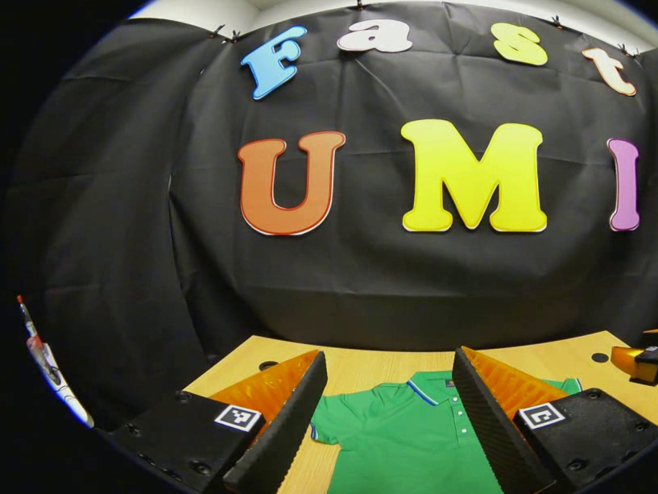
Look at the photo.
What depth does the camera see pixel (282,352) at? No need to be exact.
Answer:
0.60 m
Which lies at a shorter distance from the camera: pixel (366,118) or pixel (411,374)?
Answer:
pixel (411,374)
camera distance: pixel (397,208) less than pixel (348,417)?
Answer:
no
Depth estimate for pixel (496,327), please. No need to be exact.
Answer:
0.48 m
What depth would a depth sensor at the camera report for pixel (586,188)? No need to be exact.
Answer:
0.35 m
